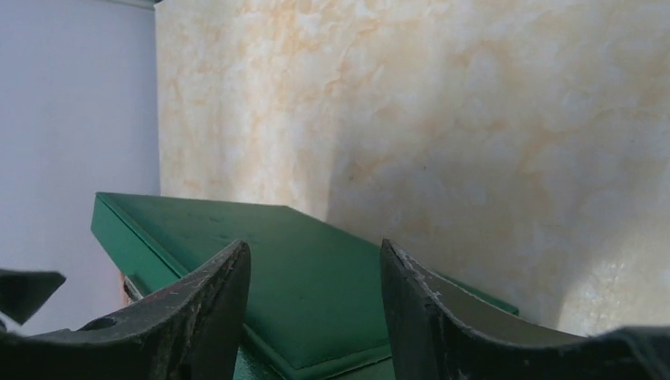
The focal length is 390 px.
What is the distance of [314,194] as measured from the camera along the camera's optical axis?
0.439 m

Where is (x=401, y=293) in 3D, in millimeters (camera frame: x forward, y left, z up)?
(110, -19, -29)

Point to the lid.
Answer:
(304, 290)

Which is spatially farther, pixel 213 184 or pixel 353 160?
pixel 213 184

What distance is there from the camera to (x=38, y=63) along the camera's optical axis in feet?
2.188

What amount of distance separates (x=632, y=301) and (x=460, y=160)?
13.9 centimetres

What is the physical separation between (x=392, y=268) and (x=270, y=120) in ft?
1.294

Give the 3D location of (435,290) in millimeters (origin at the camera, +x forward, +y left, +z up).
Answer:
(95, -24, -24)

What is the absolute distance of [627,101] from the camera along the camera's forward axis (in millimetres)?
226

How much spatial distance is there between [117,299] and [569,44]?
90.9cm

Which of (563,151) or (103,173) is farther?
(103,173)

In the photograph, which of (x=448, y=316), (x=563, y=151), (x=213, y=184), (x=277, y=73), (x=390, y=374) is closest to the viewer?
(x=448, y=316)

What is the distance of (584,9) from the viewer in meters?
0.238

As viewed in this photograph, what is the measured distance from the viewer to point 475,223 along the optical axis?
0.301m

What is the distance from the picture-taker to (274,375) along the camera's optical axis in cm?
11.7

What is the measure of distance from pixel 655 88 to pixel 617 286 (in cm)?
11.6

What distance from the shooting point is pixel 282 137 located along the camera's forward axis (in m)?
0.474

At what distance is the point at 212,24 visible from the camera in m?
0.579
